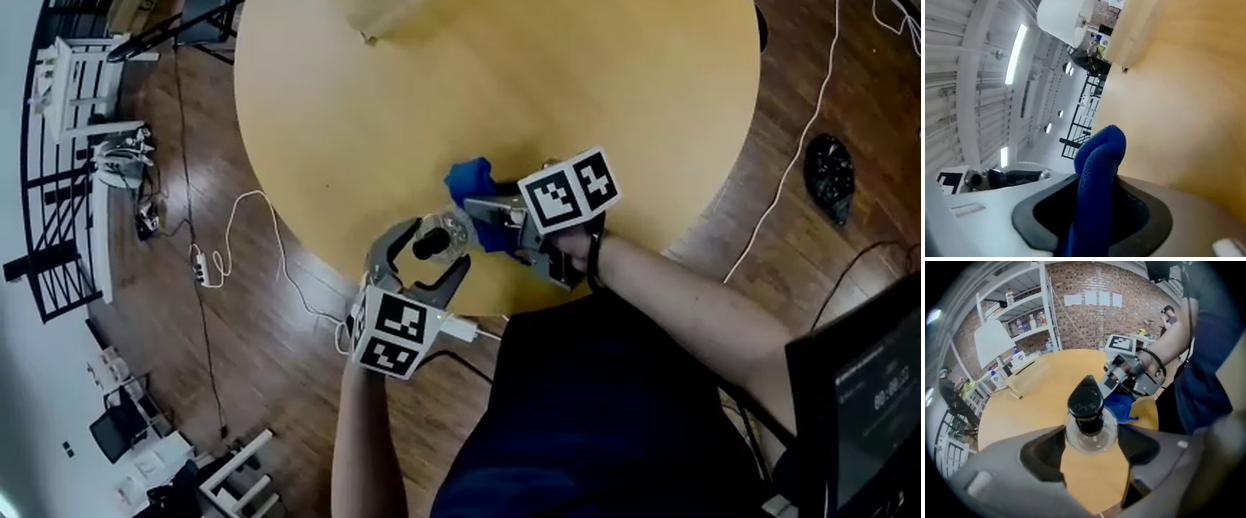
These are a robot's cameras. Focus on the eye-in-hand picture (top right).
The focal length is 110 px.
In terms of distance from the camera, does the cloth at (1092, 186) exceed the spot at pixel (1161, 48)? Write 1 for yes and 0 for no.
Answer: 0
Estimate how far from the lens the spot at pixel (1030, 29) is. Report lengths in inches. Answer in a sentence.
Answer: Relative to the camera, the spot at pixel (1030, 29) sits at a depth of 83.5 inches.
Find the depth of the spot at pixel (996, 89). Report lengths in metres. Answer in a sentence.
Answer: Seen from the camera, the spot at pixel (996, 89) lies at a depth of 2.337 metres.
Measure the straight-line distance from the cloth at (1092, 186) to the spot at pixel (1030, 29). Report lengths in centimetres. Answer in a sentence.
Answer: distance from the cloth at (1092, 186) to the spot at pixel (1030, 29) is roughly 350.7 centimetres
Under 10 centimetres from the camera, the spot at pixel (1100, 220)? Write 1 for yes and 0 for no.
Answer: 1
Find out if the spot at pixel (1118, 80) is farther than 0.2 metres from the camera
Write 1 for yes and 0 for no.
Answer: 1
